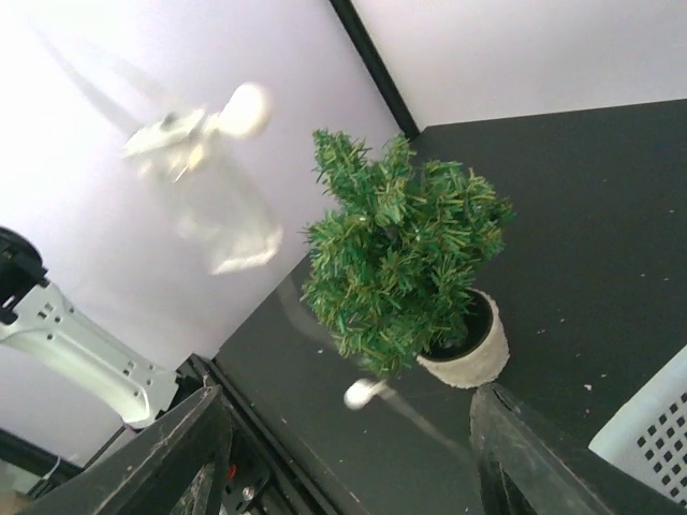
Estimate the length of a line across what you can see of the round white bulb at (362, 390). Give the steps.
Real size ≈ 4.4 cm
Edges: (347, 406), (371, 382)
Size in the image = sqrt((371 - 347)^2 + (406 - 382)^2) = 34 px
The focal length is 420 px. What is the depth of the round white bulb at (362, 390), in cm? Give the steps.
Depth = focal length * real size / size in the image = 420 * 4.4 / 34 = 54.4 cm
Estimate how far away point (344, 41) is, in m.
0.923
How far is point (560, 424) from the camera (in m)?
0.388
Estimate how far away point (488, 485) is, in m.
0.084
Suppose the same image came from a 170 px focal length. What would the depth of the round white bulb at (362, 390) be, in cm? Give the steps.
Depth = focal length * real size / size in the image = 170 * 4.4 / 34 = 22.0 cm
